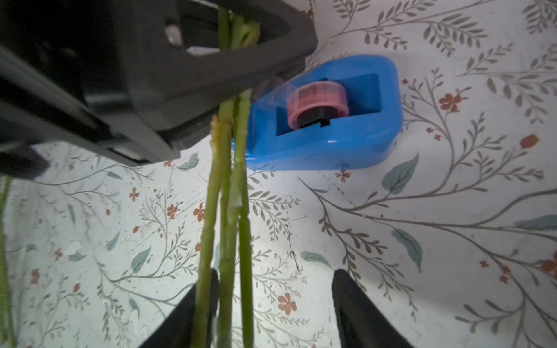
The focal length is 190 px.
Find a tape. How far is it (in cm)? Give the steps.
Pixel: (319, 102)
Edges: (287, 108), (347, 100)
Apparent size = √((347 - 287)² + (108 - 100)²) = 61 px
Actual size ≈ 3.4 cm
Distance = focal length × actual size / apparent size = 190 × 3.4 / 61 = 10.6 cm
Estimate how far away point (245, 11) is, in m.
0.083
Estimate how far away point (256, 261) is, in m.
0.163
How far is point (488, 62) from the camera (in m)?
0.136
